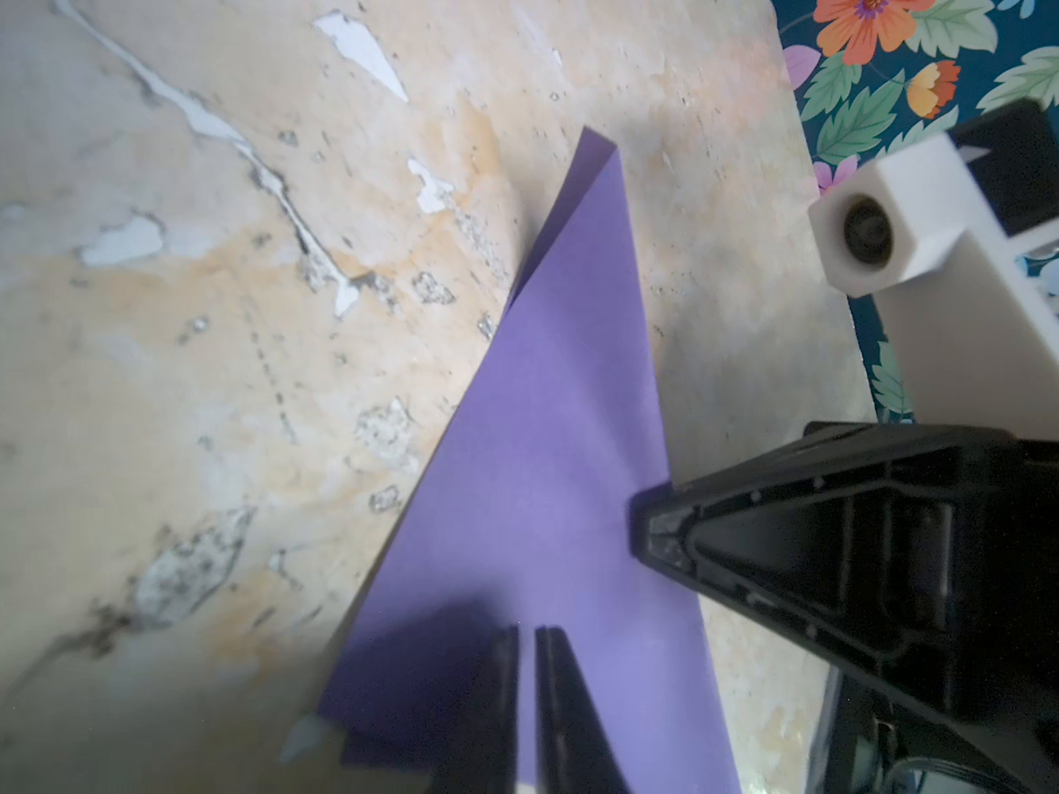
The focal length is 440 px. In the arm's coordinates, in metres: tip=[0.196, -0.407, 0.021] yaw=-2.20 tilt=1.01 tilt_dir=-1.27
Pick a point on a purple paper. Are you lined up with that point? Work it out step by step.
Purple paper: at (508, 550)
Going straight down, the gripper lands at: (516, 644)
Offset right in the picture ≈ -0.003 m
Offset up in the picture ≈ 0.019 m
Picture right, in the arm's axes = (cos(yaw), sin(yaw)) = (cos(-2.20), sin(-2.20)) = (-0.589, -0.808)
Picture up, in the arm's axes = (-sin(yaw), cos(yaw)) = (0.808, -0.589)
Move = offset right × picture right + offset up × picture up = -0.003 × (-0.589, -0.808) + 0.019 × (0.808, -0.589) = (0.017, -0.009) m
Goal = tip + move = (0.196, -0.407) + (0.017, -0.009) = (0.213, -0.416) m
Length of the move = √(0.017² + (-0.009)²) = 0.019 m
Lined up (within 0.02 m)? 0.019 < 0.02, so yes
